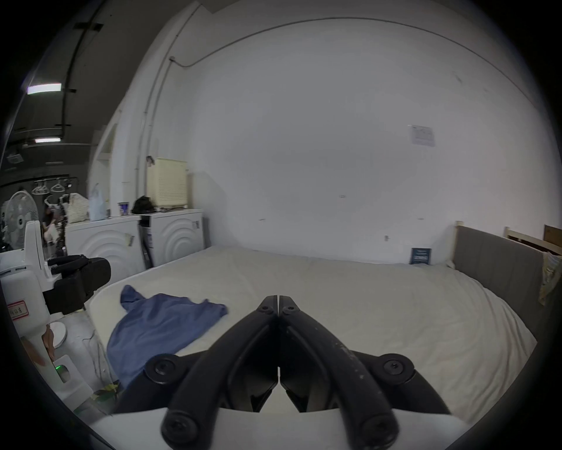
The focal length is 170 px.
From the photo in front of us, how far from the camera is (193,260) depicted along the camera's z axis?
1029 mm

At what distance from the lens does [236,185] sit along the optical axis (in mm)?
1437

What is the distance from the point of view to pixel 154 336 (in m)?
0.34

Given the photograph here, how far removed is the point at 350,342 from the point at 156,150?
2535mm

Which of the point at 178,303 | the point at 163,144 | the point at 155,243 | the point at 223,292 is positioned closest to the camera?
the point at 178,303

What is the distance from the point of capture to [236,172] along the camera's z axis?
4.661 feet

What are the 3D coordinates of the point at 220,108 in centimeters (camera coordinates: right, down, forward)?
(-64.4, -124.0, 140.4)

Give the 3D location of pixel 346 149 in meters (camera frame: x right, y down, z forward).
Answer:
(0.471, -0.551, 1.072)

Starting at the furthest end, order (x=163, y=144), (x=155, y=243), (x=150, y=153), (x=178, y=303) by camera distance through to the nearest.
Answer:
(x=163, y=144) → (x=150, y=153) → (x=155, y=243) → (x=178, y=303)

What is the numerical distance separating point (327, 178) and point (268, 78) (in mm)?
1157

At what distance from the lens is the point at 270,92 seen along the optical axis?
3.931 feet

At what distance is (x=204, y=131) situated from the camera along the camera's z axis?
1514 mm

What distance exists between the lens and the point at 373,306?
54.9 centimetres

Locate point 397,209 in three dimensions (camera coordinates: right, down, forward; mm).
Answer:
(825, -118, 992)

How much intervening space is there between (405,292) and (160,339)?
1000mm

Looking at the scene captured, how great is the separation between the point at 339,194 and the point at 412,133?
78.2 cm

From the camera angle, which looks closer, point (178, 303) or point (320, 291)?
point (178, 303)

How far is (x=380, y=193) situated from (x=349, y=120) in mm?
596

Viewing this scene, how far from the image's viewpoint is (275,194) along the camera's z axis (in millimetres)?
1311

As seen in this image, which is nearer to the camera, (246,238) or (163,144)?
(246,238)

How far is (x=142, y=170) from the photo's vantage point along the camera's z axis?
1467 millimetres

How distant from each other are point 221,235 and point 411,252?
166.7 centimetres

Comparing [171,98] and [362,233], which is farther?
[171,98]
